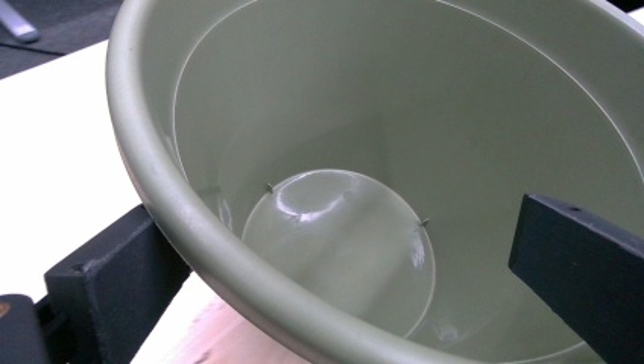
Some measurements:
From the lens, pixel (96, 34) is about 1.371 m away.
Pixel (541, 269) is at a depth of 0.078 m.
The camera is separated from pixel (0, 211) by 0.257 m.
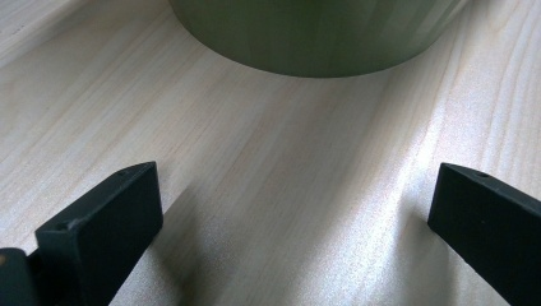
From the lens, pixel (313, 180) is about 0.106 m away.
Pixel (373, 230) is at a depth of 0.098 m.
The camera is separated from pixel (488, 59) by 0.134 m.
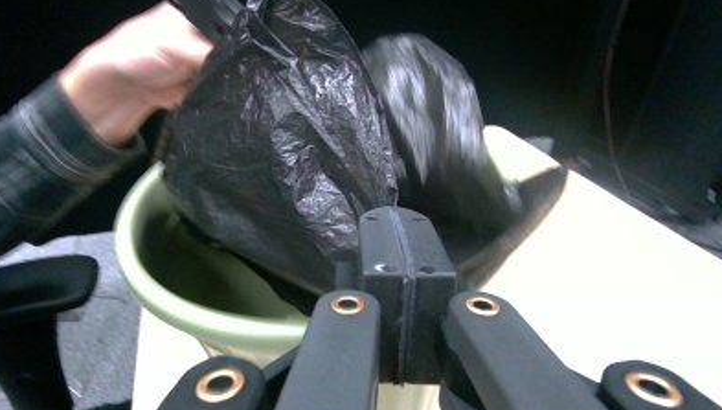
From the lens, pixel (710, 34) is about 1.235 m away.
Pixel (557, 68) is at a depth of 1.509 m.
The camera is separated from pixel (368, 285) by 0.078 m.
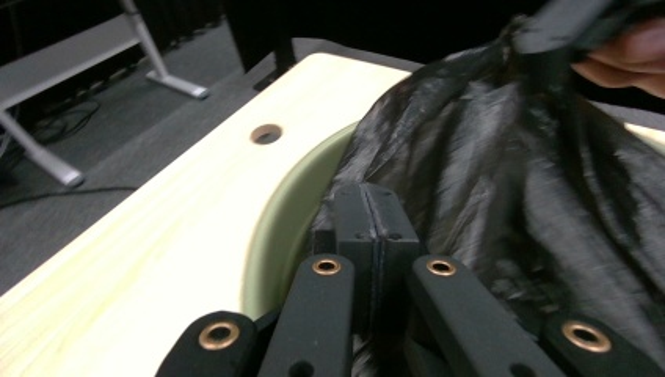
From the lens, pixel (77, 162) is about 1.597 m away.
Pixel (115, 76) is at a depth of 2.103 m.
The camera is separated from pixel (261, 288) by 0.135 m.
